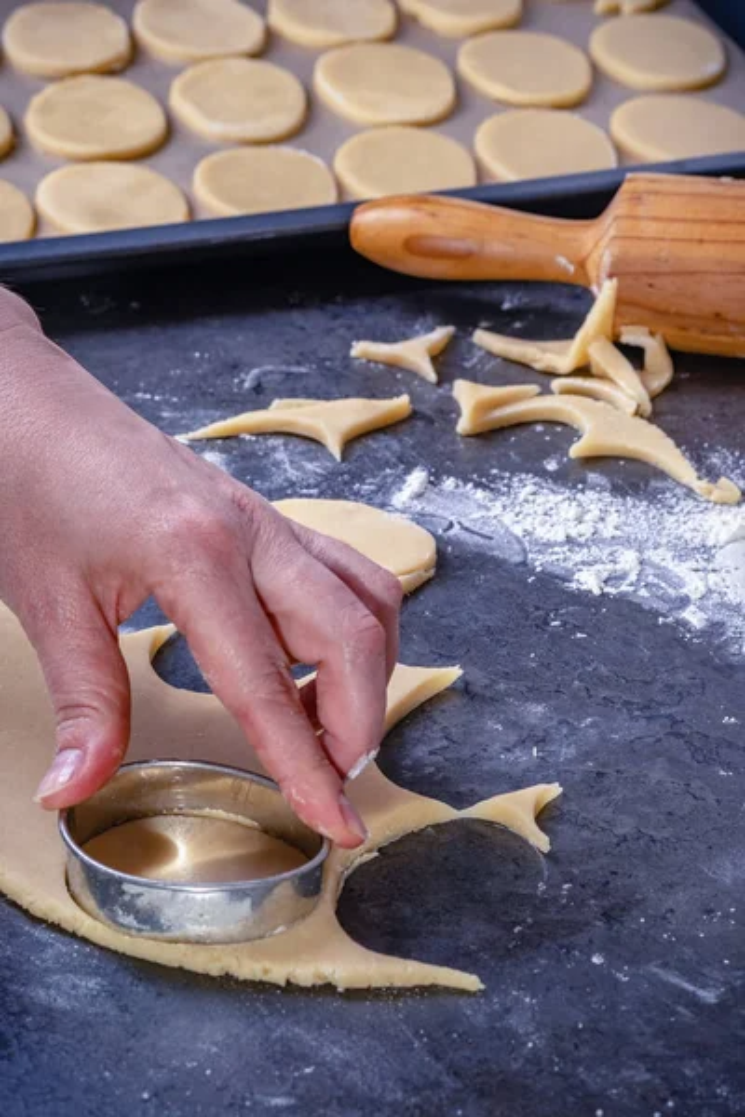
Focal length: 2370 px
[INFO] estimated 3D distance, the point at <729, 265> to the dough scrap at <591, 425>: 7.2 centimetres
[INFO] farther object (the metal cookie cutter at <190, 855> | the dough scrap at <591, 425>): The dough scrap
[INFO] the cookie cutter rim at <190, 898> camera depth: 54.9 centimetres
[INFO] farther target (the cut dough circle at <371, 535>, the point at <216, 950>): The cut dough circle at <371, 535>
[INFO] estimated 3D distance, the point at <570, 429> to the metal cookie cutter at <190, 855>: 26.2 centimetres
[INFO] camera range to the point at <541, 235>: 81.1 centimetres
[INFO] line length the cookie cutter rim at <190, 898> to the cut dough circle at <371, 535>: 18.7 centimetres
